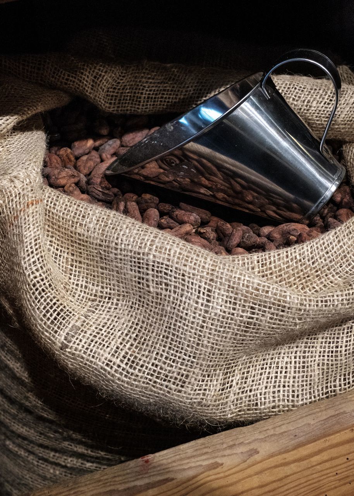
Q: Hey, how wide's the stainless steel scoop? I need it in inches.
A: 3.5 inches
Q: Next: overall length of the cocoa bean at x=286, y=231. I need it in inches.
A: 1.2 inches
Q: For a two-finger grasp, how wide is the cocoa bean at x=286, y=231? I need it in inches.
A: 0.5 inches
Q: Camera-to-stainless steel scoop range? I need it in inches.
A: 17.4 inches
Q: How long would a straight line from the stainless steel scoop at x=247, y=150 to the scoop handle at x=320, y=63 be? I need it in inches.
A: 2.8 inches
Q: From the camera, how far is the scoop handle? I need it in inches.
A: 16.8 inches
